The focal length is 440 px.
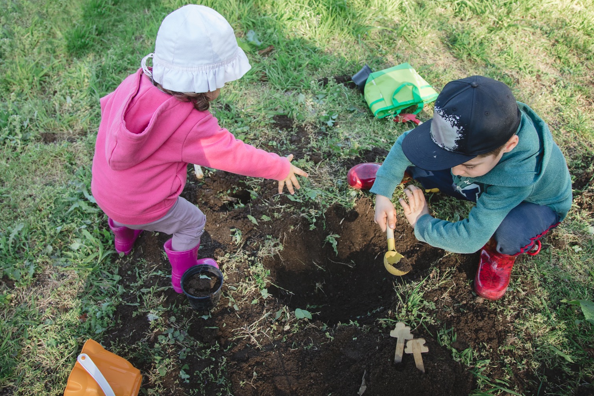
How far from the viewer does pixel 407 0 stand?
3856 mm

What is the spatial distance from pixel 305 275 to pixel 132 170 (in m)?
1.07

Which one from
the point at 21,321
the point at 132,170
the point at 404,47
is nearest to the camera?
the point at 132,170

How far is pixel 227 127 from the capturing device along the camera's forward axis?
3.06 m

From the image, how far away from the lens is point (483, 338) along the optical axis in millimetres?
2095

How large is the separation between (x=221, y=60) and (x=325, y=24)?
212cm

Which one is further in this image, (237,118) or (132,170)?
(237,118)

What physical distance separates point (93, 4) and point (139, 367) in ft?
10.3

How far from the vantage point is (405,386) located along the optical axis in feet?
6.35

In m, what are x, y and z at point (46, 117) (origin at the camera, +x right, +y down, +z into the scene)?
(-1.82, -0.59, 3.26)

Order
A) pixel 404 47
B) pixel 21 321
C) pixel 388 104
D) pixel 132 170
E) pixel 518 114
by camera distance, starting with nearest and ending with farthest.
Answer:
pixel 518 114 < pixel 132 170 < pixel 21 321 < pixel 388 104 < pixel 404 47

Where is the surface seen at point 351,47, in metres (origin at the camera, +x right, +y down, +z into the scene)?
(0.45, -1.24, 3.58)

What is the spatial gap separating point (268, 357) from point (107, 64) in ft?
8.66

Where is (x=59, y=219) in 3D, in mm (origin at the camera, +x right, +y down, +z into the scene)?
(-1416, 125, 2692)

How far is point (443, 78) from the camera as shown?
11.0ft

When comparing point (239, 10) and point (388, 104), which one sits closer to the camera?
point (388, 104)

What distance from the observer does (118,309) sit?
7.66 ft

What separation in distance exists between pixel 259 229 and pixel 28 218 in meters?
1.41

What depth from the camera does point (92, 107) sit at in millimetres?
3319

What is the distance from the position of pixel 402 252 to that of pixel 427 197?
0.44m

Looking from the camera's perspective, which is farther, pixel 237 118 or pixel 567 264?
pixel 237 118

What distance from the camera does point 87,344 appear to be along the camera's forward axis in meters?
2.00

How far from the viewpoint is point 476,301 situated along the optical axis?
2.23 metres
